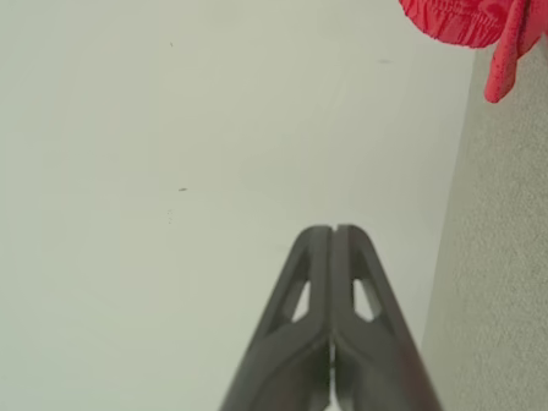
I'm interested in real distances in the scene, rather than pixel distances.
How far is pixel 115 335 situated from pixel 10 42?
352mm

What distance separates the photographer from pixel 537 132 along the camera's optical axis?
266 millimetres

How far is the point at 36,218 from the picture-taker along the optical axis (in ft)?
2.16

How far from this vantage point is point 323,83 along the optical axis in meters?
0.58

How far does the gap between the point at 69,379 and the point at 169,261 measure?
218mm

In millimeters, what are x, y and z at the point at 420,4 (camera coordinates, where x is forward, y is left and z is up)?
(220, -55, 76)

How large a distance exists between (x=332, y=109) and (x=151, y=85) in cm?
17.4

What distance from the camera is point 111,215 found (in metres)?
0.66

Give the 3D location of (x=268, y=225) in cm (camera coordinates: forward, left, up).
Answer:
(66.6, 0.5, -2.2)

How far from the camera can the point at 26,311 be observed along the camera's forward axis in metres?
0.72

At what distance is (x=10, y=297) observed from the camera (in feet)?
2.33

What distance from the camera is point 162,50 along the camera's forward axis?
567mm

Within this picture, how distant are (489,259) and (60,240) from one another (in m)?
0.48

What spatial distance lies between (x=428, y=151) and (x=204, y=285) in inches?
11.66

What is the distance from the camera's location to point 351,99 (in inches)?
23.01

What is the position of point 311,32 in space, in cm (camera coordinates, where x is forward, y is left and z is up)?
(55.2, -3.5, 16.1)

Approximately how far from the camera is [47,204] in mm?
650
